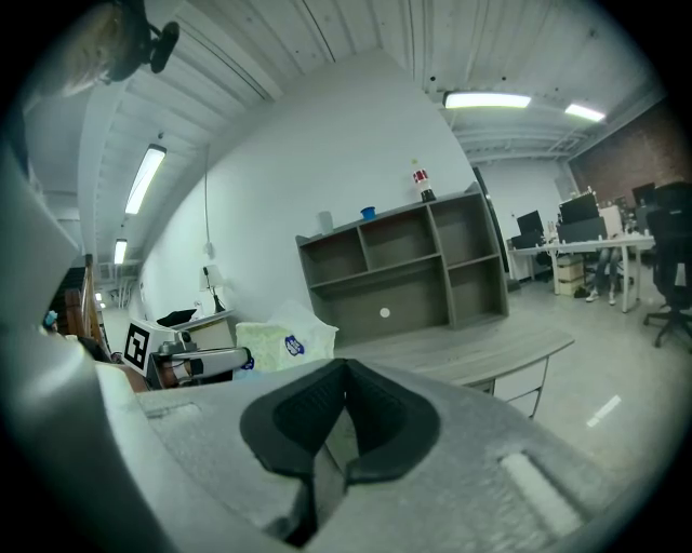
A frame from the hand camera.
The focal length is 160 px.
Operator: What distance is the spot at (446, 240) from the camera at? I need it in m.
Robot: 0.707 m or so.
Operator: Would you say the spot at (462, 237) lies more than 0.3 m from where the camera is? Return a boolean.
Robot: true
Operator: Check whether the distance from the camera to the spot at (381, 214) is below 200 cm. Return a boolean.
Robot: true
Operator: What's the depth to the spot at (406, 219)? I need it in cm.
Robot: The camera is 75.0 cm from the spot at (406, 219).
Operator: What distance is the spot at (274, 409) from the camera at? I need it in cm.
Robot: I'd estimate 4.9 cm.
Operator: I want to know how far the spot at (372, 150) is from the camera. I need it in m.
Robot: The spot at (372, 150) sits about 0.771 m away.
